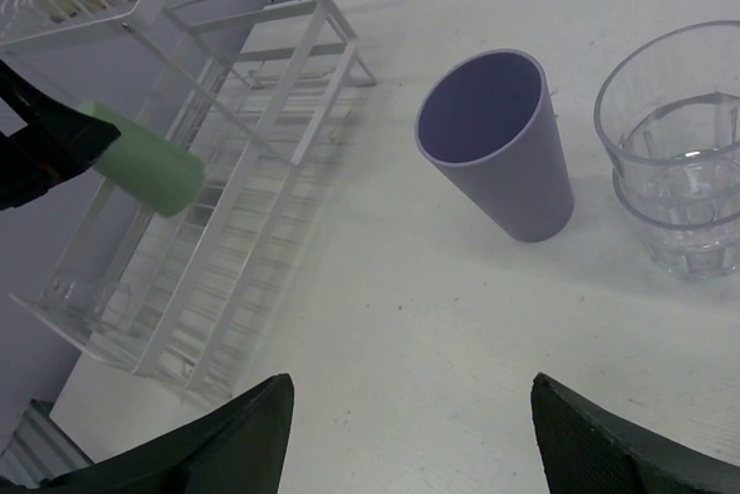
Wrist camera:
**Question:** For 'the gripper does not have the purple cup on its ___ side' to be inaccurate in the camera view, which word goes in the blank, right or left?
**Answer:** right

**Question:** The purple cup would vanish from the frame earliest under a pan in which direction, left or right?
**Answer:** left

